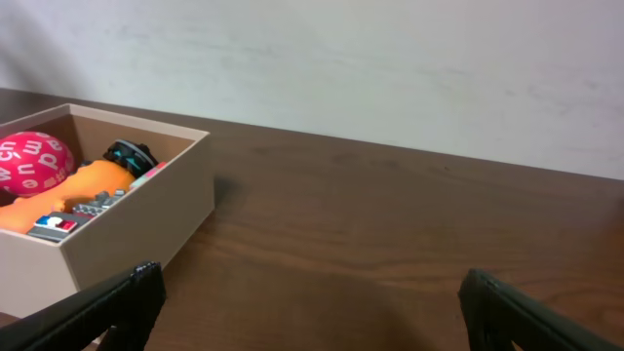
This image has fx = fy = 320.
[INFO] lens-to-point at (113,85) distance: 63.4 cm
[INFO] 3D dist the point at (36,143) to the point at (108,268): 15.7 cm
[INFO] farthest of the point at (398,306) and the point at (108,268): The point at (398,306)
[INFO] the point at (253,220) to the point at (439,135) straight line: 40.3 cm
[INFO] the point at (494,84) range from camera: 53.8 cm
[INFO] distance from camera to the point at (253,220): 38.2 cm
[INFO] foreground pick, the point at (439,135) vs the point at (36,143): The point at (36,143)
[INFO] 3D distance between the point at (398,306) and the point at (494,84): 43.7 cm
